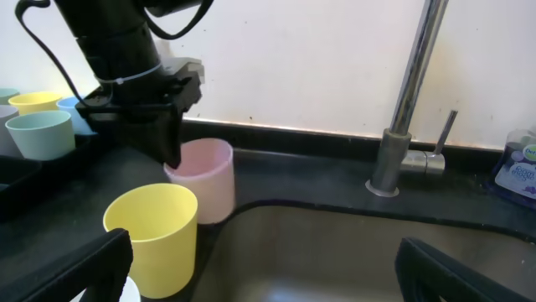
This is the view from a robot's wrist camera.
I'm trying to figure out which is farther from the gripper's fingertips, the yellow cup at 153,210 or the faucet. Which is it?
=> faucet
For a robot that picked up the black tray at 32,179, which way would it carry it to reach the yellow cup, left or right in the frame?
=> right
